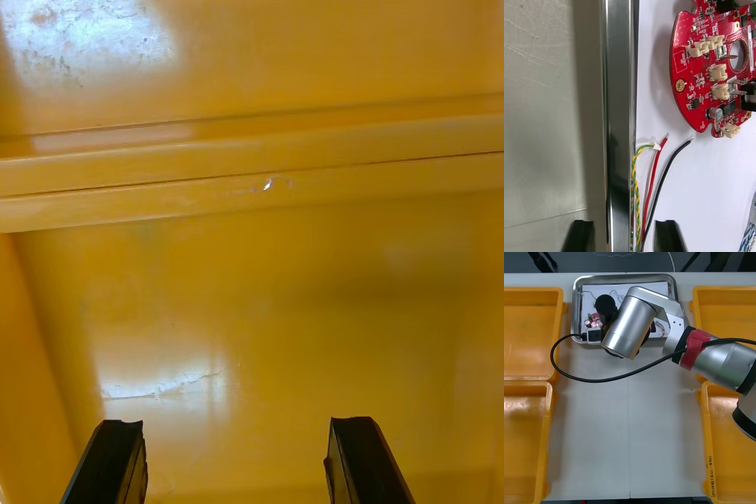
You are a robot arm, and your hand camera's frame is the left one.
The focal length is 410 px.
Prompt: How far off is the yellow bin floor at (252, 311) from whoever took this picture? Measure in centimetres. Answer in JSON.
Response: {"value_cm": 25.7}

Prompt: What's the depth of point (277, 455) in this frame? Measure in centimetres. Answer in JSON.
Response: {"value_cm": 29.9}

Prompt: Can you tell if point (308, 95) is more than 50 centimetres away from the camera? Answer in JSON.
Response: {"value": false}

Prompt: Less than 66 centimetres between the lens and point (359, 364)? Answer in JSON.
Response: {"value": true}

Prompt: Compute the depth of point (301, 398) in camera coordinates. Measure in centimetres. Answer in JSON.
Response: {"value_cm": 28.2}

